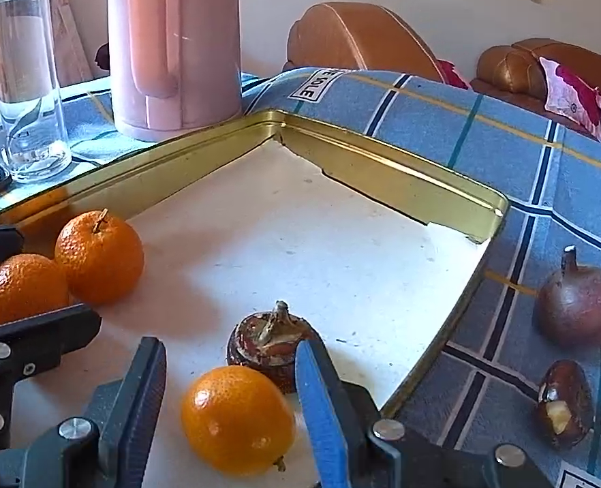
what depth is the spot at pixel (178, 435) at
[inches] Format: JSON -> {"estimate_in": 5.6}
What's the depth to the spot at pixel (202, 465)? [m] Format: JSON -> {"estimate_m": 0.135}
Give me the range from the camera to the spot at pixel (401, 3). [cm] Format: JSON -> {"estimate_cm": 213.4}
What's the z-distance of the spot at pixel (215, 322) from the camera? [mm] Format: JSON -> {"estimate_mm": 195}
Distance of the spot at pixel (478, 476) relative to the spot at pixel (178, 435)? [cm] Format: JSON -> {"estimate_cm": 11.4}
